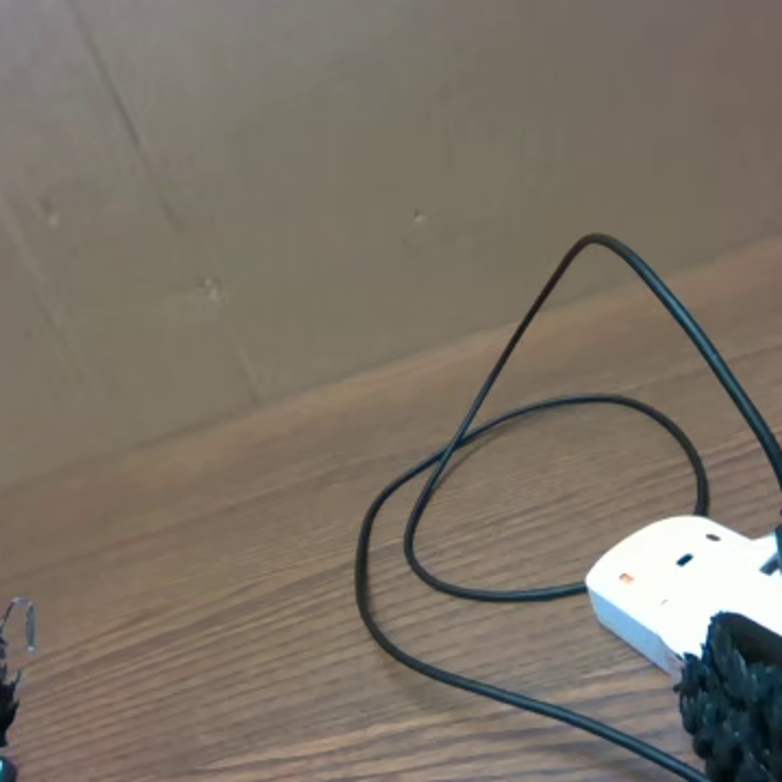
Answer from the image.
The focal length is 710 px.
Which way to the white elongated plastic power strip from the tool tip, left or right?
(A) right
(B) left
(A) right
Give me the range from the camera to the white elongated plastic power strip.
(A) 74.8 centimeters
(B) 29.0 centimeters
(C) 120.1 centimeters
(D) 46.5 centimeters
(B) 29.0 centimeters
